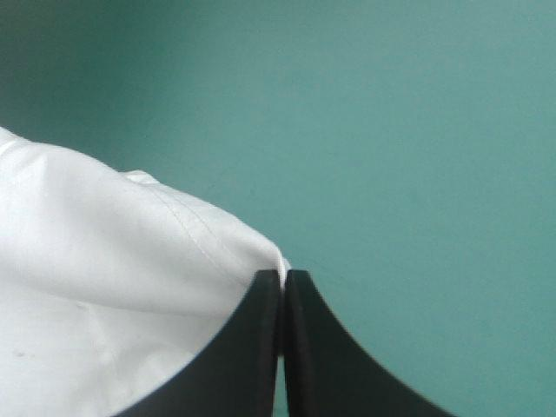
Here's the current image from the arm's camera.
Query: the point at (346, 346) further than 50 mm from cam
Result: yes
Query: How much distance separates the camera from the point at (163, 145), in mm?
Result: 270 mm
Query: I want the one farther from the camera, the point at (133, 106) or the point at (260, 274).
Result: the point at (133, 106)
Query: How far is the point at (513, 341) from me, looking through this camera, in mm?
Result: 285 mm
Query: which of the point at (480, 24) and the point at (256, 298) does the camera see from farther away
Result: the point at (480, 24)
Query: how far between the point at (133, 106) and the point at (163, 145)
Give it in mm.
Result: 31 mm
Query: I need the actual distance from the point at (346, 346) to the point at (256, 298), not the on-screen one. Give it in mm.
Result: 26 mm
Query: I'm wondering how far the point at (480, 24) is from the point at (260, 274). Give it in mm.
Result: 298 mm
